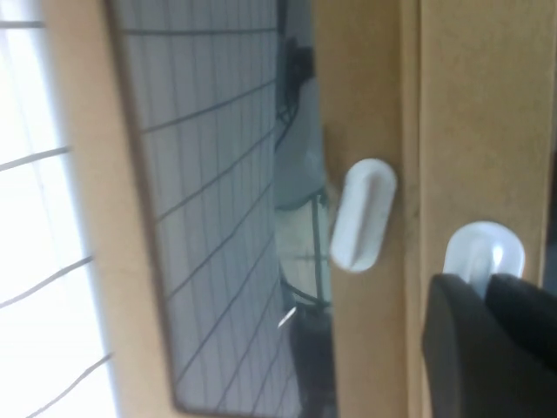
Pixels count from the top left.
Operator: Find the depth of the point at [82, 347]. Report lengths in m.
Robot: Estimated at 0.236 m.
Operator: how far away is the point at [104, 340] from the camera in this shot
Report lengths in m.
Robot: The depth is 0.248 m.
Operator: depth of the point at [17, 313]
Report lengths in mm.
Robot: Roughly 205 mm from the viewpoint.
